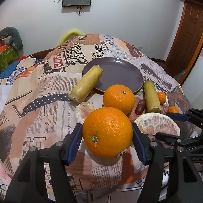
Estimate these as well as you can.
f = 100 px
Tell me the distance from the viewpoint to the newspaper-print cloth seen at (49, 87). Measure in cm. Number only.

23

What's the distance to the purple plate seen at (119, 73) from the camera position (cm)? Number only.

32

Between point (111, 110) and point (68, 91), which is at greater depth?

point (68, 91)

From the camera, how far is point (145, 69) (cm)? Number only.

36

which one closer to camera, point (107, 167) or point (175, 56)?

point (107, 167)

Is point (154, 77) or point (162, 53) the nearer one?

point (154, 77)

